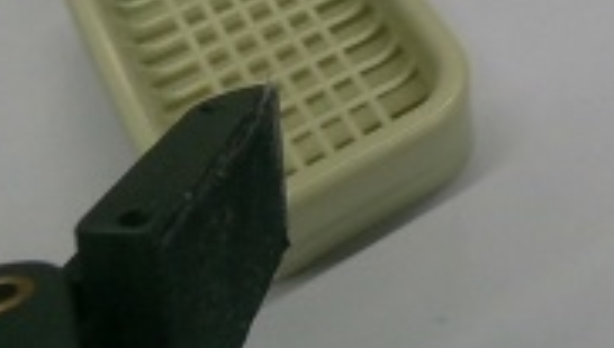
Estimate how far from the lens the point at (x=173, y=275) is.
73 mm
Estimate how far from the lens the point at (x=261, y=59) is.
220 mm
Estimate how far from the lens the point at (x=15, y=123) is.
240 mm
